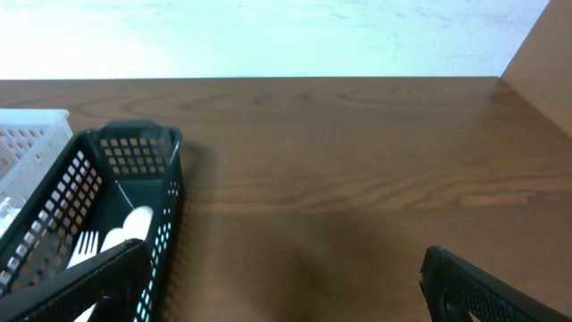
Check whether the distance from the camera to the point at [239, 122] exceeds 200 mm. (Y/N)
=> Y
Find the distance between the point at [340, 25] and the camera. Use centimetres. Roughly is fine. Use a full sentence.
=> In this image, the depth of the point at [340, 25] is roughly 55 cm.
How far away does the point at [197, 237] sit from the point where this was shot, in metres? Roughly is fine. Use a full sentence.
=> Seen from the camera, the point at [197, 237] lies at a depth of 0.35 m.
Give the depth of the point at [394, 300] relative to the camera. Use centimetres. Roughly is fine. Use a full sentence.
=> The distance from the camera to the point at [394, 300] is 30 cm.
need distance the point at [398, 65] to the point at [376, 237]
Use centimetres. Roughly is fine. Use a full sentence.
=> The real-world distance between the point at [398, 65] and the point at [376, 237] is approximately 42 cm.
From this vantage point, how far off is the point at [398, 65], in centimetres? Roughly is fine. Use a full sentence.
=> The depth of the point at [398, 65] is 62 cm.
